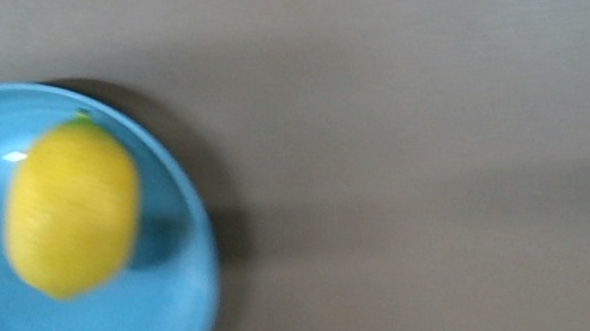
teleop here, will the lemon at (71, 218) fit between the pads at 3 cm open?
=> no
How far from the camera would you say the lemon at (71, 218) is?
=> 0.268 m
